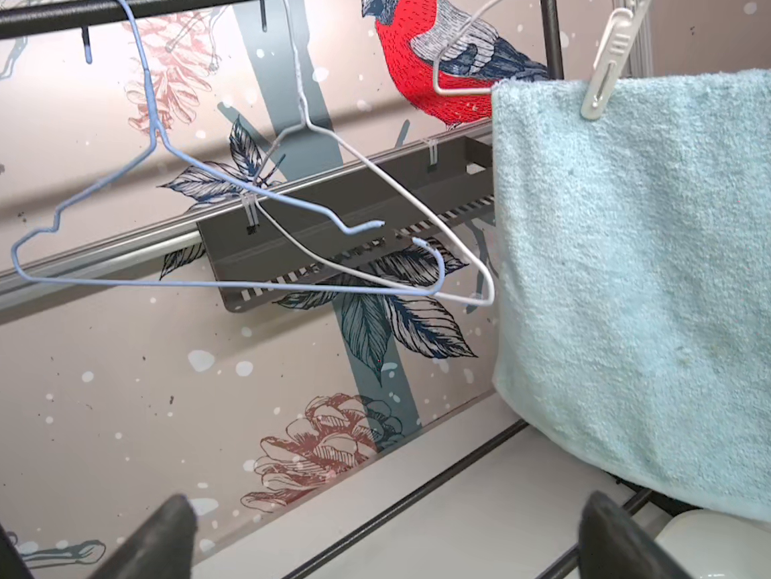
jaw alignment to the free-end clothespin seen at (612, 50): right 13 centimeters, then up 7 centimeters
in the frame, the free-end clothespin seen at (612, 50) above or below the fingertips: above
